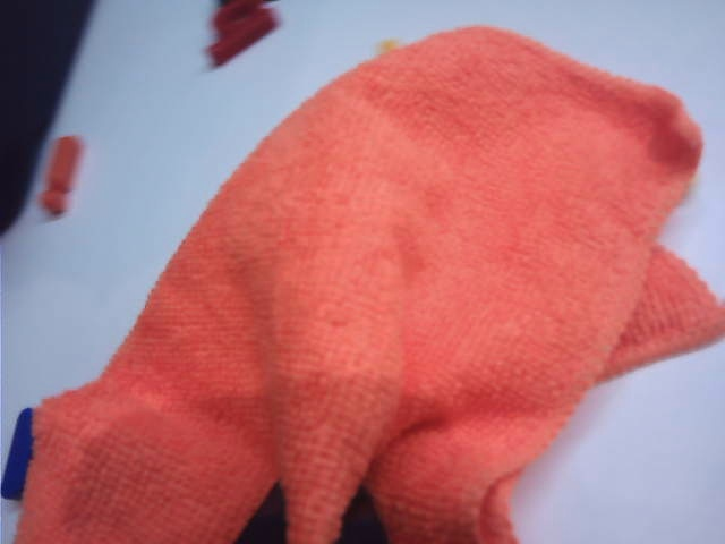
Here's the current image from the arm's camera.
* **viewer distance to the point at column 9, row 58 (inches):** 7.4
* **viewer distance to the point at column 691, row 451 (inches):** 4.1
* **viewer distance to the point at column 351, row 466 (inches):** 3.5
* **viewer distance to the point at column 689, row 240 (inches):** 4.9
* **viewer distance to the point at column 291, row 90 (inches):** 7.1
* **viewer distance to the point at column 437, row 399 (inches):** 3.9
